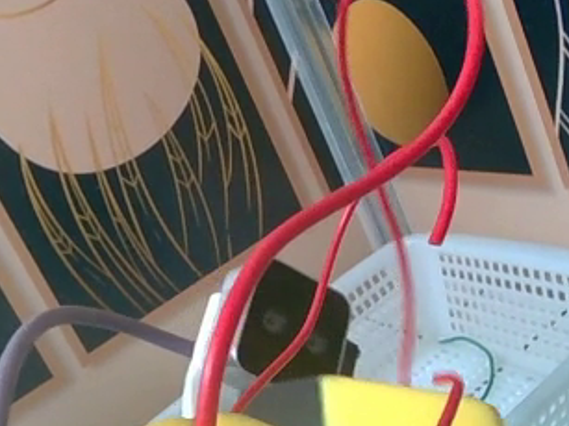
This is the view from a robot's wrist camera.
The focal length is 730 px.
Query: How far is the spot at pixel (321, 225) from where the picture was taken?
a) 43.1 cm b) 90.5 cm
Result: b) 90.5 cm
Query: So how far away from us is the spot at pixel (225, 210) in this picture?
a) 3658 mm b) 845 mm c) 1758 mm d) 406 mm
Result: b) 845 mm
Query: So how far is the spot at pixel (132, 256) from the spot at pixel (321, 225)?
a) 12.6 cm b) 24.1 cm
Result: b) 24.1 cm
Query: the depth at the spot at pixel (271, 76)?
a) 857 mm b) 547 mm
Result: a) 857 mm
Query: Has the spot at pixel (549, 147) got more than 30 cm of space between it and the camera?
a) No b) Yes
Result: b) Yes
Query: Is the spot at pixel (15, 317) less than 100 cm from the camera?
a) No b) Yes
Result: b) Yes
